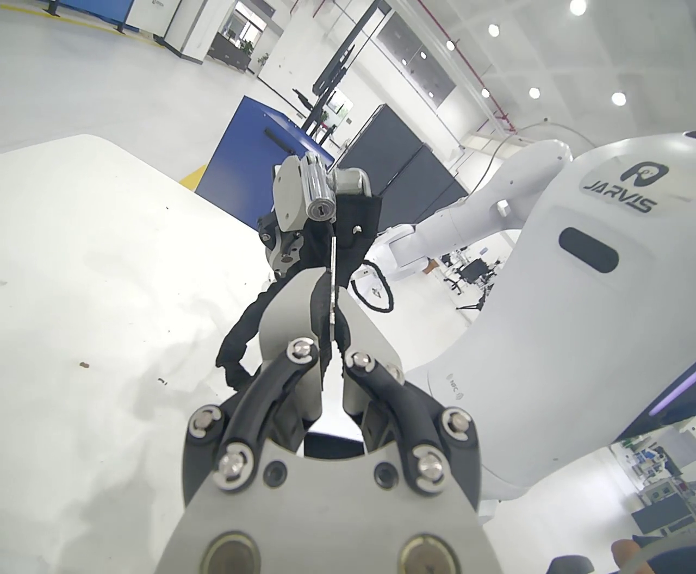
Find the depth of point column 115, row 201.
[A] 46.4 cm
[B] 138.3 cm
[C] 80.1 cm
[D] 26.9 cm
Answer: [A] 46.4 cm
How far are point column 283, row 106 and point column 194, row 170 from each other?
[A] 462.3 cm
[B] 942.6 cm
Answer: [A] 462.3 cm
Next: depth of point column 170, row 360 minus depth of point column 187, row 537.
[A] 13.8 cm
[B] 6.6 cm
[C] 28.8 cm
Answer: [C] 28.8 cm
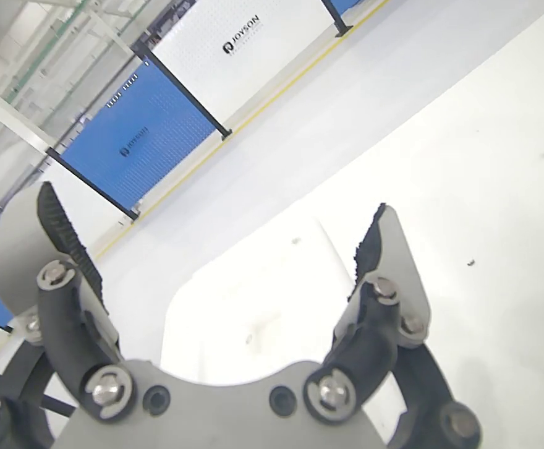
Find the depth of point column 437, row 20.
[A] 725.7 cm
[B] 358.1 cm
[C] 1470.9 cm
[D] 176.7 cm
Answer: [D] 176.7 cm
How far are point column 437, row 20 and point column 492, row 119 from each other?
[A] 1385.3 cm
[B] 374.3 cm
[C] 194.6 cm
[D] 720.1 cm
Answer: [C] 194.6 cm
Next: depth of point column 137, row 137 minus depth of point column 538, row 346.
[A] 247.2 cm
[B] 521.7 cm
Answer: [A] 247.2 cm
